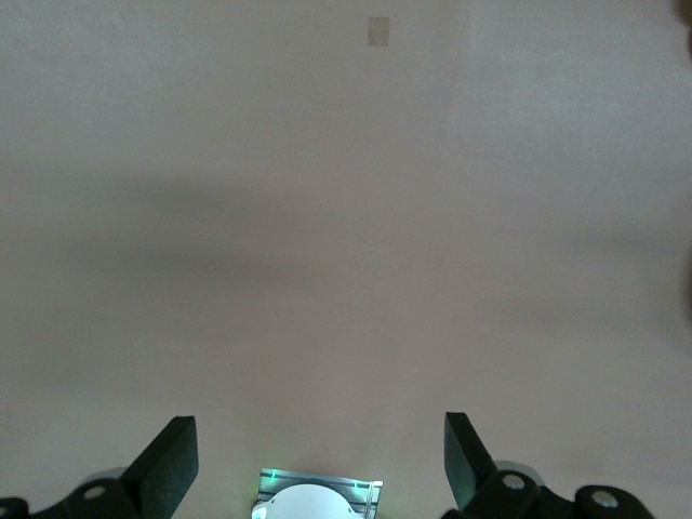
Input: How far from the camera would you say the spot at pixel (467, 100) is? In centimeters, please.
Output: 48.8
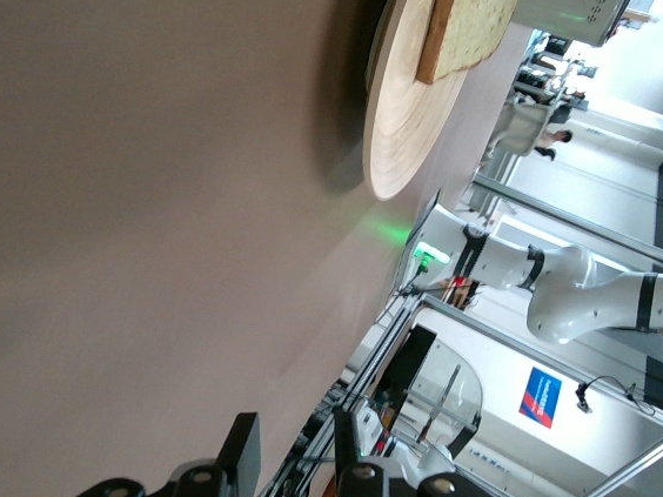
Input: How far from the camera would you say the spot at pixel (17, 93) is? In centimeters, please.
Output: 15.4
